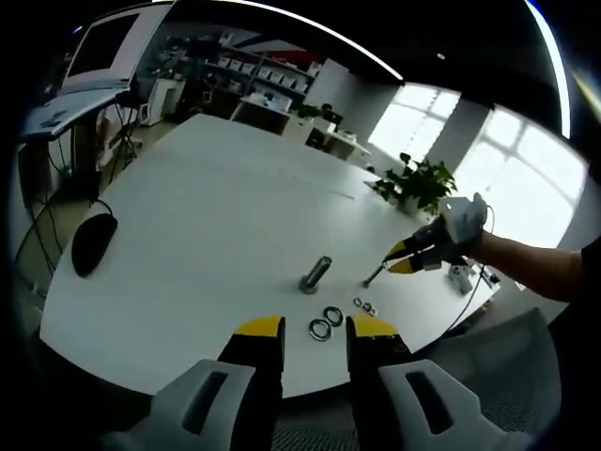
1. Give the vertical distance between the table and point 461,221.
Its height is 217 mm.
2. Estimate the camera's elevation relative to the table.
It's 234 mm up.
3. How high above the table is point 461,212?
Its height is 228 mm.
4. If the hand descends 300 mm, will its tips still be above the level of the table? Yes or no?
no
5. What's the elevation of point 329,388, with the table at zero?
It's 0 mm up.
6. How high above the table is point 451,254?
It's 164 mm up.
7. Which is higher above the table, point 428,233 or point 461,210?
Point 461,210 is higher.
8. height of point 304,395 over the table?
Its height is 0 mm.
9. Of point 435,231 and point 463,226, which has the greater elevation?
Point 463,226 is higher.
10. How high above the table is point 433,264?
Its height is 131 mm.
